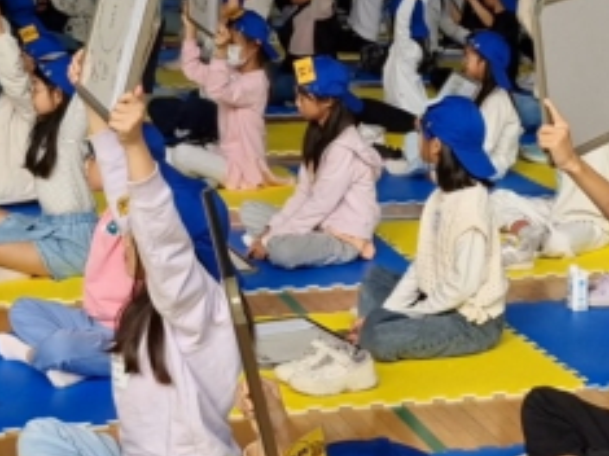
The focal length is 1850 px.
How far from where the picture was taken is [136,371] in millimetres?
5518

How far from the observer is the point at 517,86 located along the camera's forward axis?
1489cm

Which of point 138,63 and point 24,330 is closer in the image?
point 138,63

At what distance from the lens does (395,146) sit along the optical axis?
12.8 meters

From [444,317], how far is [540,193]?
3.64 metres

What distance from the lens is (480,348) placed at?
7.94 meters

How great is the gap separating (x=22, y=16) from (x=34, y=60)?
370 centimetres

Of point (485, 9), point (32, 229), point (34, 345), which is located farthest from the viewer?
point (485, 9)

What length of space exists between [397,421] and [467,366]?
77cm

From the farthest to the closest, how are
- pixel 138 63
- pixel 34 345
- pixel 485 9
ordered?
pixel 485 9 > pixel 34 345 > pixel 138 63

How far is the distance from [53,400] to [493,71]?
12.9ft

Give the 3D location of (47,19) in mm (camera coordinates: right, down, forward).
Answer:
(-2403, -1967, 17796)

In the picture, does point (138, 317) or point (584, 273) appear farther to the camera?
point (584, 273)

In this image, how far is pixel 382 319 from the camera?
25.8ft

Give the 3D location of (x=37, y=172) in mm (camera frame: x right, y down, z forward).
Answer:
(-1286, -270, 9162)

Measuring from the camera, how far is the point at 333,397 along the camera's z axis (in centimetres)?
738

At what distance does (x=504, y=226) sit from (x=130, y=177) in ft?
16.3

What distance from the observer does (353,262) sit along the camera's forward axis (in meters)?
9.63

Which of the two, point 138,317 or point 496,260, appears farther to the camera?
point 496,260

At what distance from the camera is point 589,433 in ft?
19.5

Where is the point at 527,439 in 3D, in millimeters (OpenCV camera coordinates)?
(740, 703, 6128)

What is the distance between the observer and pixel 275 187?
11396 mm

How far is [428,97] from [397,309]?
640 cm
